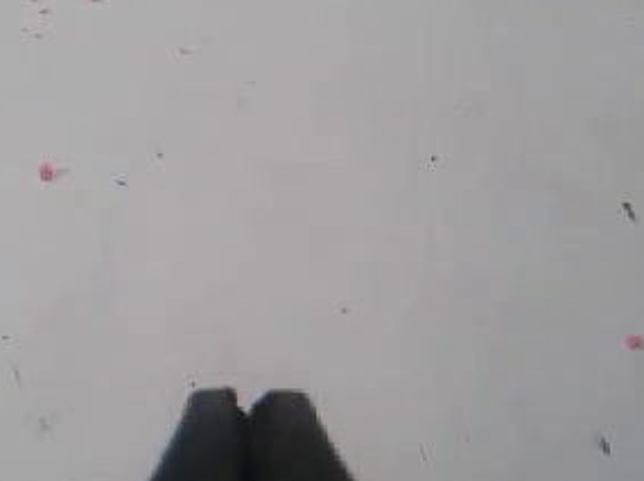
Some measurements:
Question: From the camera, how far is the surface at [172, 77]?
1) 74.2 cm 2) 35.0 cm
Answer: 2

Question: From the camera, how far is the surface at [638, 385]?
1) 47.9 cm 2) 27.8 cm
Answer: 2

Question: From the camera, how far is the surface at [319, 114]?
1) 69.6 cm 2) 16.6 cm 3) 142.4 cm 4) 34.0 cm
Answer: 4

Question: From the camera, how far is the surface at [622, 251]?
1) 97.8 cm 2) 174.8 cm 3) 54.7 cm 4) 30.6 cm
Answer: 4

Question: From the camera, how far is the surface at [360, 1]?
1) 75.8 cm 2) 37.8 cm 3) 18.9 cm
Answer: 2

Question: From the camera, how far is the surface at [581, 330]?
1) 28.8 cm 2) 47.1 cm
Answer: 1

